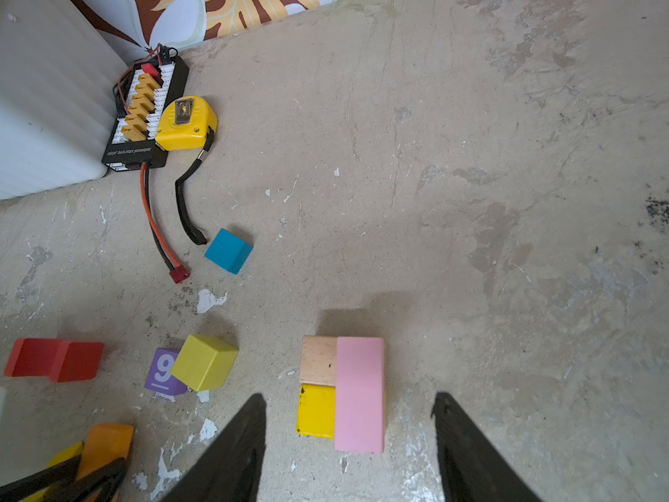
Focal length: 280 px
In this image, the depth of the pink bar at (360, 391) is roughly 171 mm.
From where the picture was taken, the tan block at (318, 360) is about 197 mm away.
From the viewpoint of this photo, the yellow square block at (316, 410) is 188 mm away.
In this image, the depth of the spot at pixel (178, 348) is roughly 258 mm.
The spot at pixel (603, 436) lies at roughly 171 mm from the camera.
The vector from the pink bar at (360, 391) to the yellow square block at (316, 410) has a length of 37 mm.
